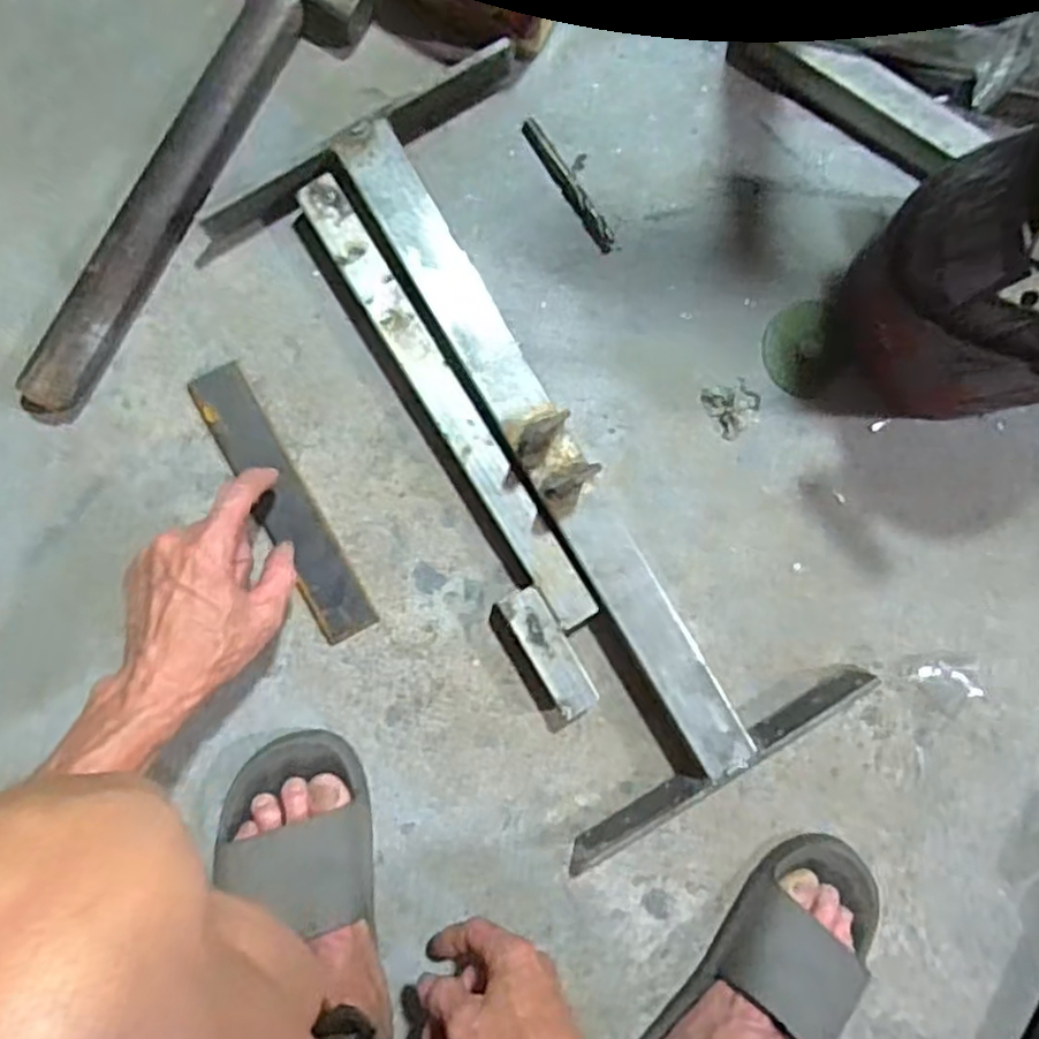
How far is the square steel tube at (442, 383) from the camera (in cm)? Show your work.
Edges: (308, 183), (579, 624)
True span ~ 36.3 cm
Span in pixels = sqrt((579 - 308)**2 + (624 - 183)**2) = 518 px
Focal length ~ 780 px
Depth = focal length * true span / span in pixels = 780 * 36.3 / 518 = 54.7 cm
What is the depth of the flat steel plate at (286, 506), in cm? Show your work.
Edges: (208, 371), (356, 633)
True span ~ 21.4 cm
Span in pixels = sqrt((356 - 208)**2 + (633 - 371)**2) = 301 px
Depth = focal length * true span / span in pixels = 780 * 21.4 / 301 = 55.5 cm
